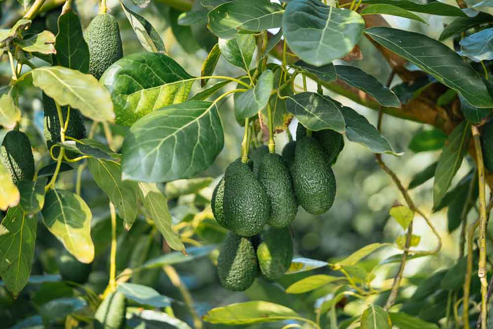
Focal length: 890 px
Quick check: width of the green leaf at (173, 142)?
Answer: ~3.4 inches
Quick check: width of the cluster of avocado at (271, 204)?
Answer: ~5.4 inches
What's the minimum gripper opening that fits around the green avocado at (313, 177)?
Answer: ~2.1 inches
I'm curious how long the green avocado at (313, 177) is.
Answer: ~4.1 inches
